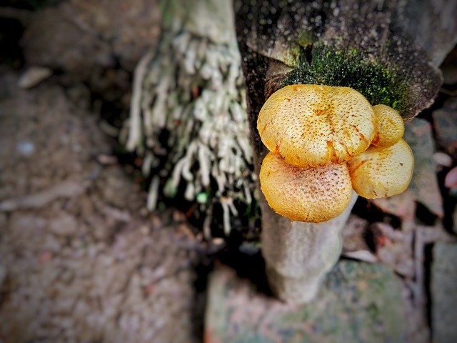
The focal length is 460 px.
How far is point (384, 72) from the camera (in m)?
0.264
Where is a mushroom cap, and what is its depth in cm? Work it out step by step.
Location: (315, 124)
Opposite edges: (257, 123), (374, 124)
Span in the image = sqrt((374 - 257)^2 + (124 - 123)^2) = 117 px
Physical span ≈ 6.5 cm
Depth = focal length * physical span / span in the image = 460 * 6.5 / 117 = 25.6 cm
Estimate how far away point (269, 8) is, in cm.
25.9
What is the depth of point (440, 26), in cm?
24.7
